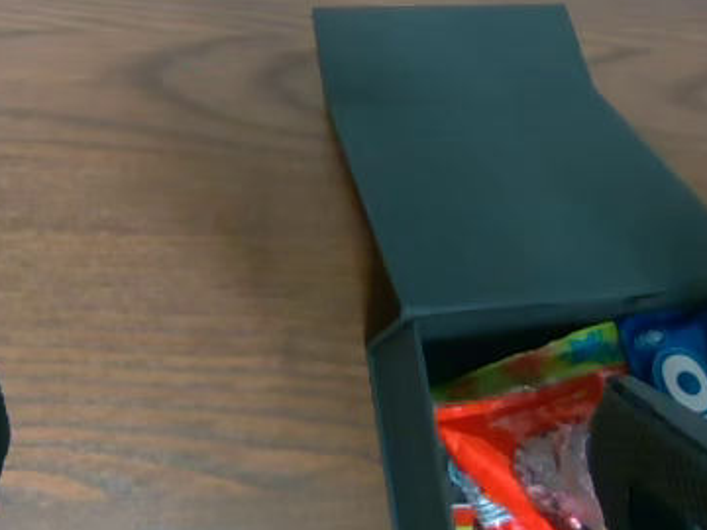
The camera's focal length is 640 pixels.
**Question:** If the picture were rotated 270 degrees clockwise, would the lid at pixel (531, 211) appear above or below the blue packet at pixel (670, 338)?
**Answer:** below

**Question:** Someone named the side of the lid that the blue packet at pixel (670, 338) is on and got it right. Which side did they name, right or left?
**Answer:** right

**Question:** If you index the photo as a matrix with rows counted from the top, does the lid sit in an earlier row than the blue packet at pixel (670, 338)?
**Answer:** yes

